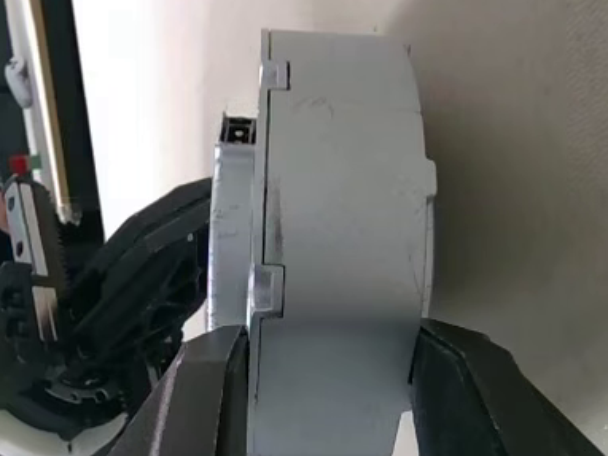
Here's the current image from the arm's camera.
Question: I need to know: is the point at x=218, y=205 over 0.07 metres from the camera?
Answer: yes

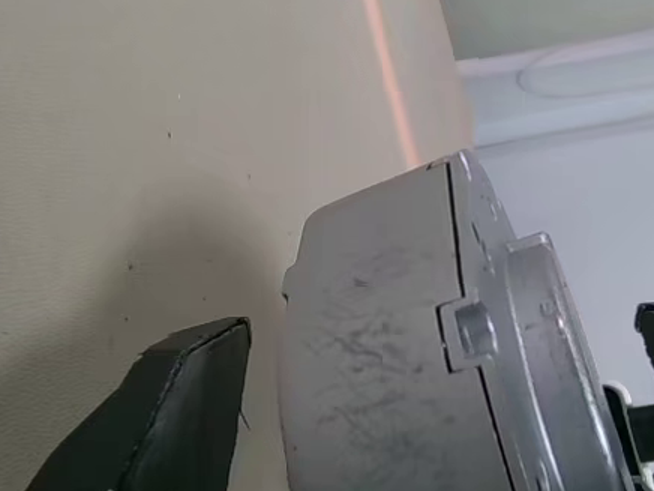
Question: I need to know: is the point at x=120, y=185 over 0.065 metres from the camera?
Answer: yes

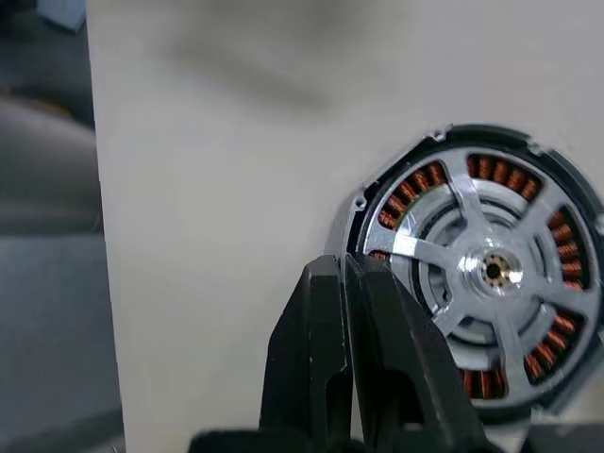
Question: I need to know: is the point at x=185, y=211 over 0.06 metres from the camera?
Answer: yes

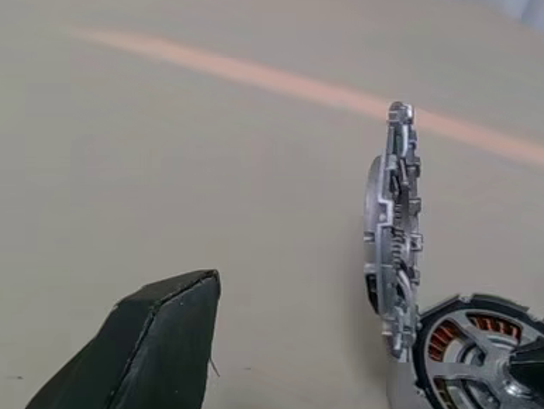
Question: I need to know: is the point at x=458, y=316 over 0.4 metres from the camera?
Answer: no

